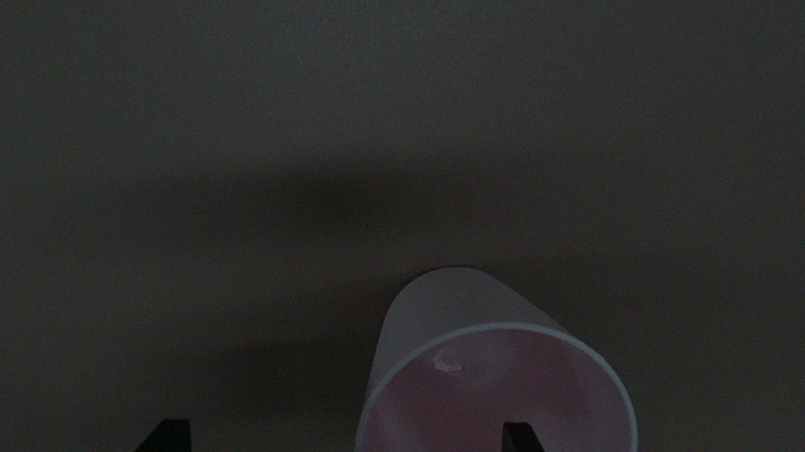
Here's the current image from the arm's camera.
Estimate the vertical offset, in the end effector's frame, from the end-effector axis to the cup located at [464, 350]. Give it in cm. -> Up 0.8 cm.
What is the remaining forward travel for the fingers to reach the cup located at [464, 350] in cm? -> 5.9 cm.
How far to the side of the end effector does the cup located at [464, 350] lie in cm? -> Right 4.3 cm.
